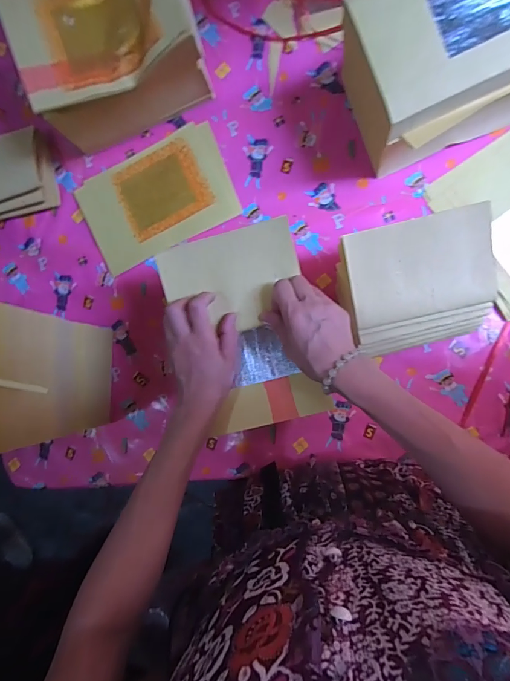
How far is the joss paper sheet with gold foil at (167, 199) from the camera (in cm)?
62.8
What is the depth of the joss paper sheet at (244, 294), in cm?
45.8
